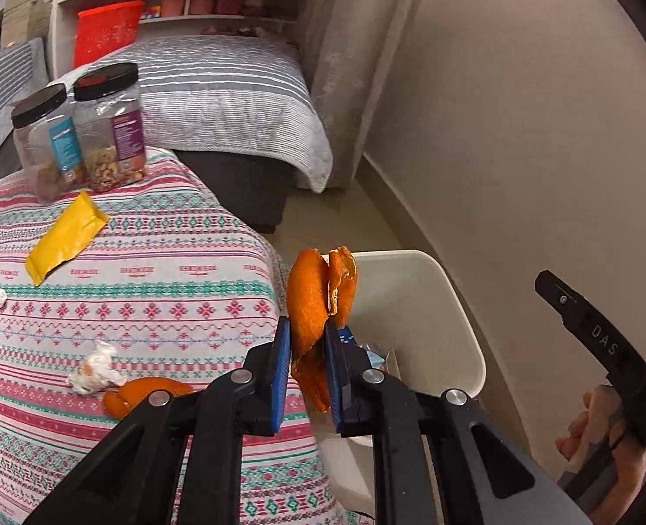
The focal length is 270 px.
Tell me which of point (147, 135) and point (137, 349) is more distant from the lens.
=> point (147, 135)
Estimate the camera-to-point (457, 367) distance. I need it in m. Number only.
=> 0.334
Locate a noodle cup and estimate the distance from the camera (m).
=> Not in view.
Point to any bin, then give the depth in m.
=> (452, 319), 0.351 m
